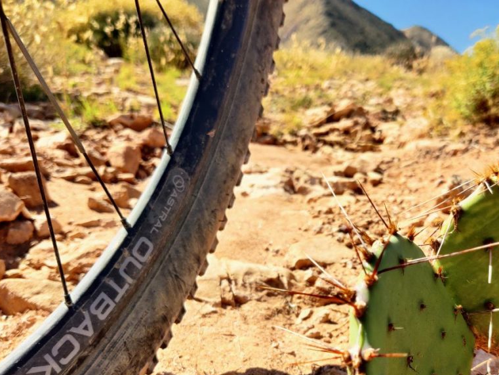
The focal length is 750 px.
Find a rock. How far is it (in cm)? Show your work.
Pixel: (239, 281)
Edge pixels: (197, 285), (294, 277)
Apparent size = sqrt((294 - 197)**2 + (285 - 277)**2) = 97 px
Real size ~ 12.2 cm
Distance = focal length * real size / apparent size = 750 * 12.2 / 97 = 94.3 cm
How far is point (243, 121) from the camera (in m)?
0.827
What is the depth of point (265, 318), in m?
0.892
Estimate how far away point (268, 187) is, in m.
1.315
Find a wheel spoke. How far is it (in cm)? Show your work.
Pixel: (63, 118)
Edge pixels: (6, 20), (128, 229)
Apparent size = sqrt((128 - 6)**2 + (229 - 20)**2) = 242 px
Real size ~ 22.1 cm
Distance = focal length * real size / apparent size = 750 * 22.1 / 242 = 68.5 cm
